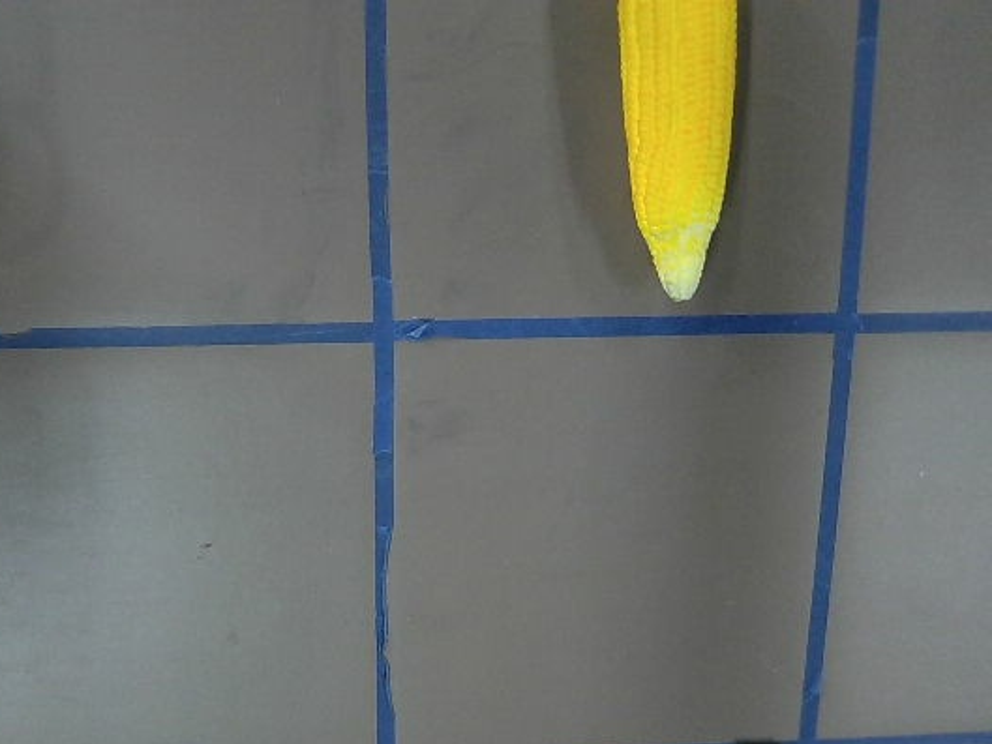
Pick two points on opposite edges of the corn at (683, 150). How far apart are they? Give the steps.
Physical span ≈ 4.3 cm
Edge pixels: (629, 150), (728, 150)
Apparent span = 728 − 629 = 99 px
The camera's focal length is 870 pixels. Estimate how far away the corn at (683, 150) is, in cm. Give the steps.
Distance = focal length × physical span ÷ apparent span = 870 × 4.3 ÷ 99 = 37.8 cm
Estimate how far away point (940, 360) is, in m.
0.452
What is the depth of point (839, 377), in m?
0.451
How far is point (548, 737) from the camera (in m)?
0.485
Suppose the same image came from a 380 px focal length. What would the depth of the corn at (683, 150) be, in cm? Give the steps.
Distance = focal length × physical span ÷ apparent span = 380 × 4.3 ÷ 99 = 16.5 cm
